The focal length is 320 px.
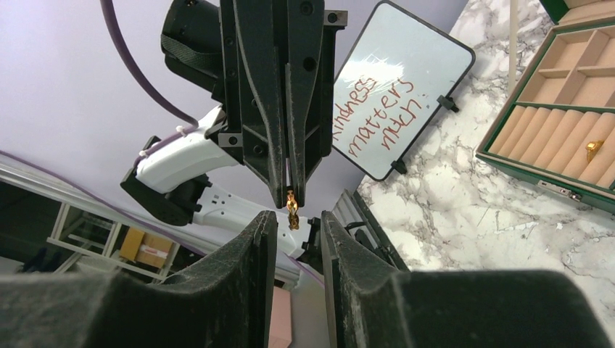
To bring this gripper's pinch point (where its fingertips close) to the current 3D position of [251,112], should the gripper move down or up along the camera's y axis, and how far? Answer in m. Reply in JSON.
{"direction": "up", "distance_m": 0.059}

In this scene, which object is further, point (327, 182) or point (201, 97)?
point (327, 182)

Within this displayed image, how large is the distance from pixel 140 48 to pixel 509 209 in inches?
29.99

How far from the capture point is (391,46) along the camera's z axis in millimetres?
593

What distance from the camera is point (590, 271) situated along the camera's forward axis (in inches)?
11.08

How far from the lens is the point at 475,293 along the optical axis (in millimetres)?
32

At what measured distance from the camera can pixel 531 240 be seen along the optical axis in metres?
0.342

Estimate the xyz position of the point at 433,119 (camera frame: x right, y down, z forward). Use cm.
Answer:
(24.5, -11.1, 62.1)

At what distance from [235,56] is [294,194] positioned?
0.339 feet

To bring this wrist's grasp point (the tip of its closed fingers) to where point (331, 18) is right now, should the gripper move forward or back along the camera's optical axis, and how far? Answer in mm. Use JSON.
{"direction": "forward", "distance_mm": 48}

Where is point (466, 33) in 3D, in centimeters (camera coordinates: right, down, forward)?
(32.2, -29.1, 63.8)

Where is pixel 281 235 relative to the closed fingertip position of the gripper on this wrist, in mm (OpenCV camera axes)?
(-43, 84, 388)

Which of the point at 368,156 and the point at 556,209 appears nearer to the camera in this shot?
the point at 556,209

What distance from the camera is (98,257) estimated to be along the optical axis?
7.775ft

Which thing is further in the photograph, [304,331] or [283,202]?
[304,331]

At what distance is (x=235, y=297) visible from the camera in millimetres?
68

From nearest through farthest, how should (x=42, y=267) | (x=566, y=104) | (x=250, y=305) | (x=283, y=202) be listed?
(x=250, y=305) < (x=283, y=202) < (x=566, y=104) < (x=42, y=267)

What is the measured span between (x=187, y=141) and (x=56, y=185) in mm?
595

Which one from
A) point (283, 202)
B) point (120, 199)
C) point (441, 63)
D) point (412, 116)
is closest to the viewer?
point (283, 202)

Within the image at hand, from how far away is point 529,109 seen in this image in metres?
0.345

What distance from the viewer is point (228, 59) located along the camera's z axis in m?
0.194

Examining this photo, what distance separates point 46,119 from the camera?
0.715 meters

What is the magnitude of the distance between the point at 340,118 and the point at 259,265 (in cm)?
60.6

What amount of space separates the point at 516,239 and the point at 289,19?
0.349m

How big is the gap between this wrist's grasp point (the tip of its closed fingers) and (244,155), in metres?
0.077

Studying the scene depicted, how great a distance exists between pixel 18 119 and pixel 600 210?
3.413 feet

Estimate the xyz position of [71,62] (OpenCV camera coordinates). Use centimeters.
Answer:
(-52.2, -24.8, 68.2)
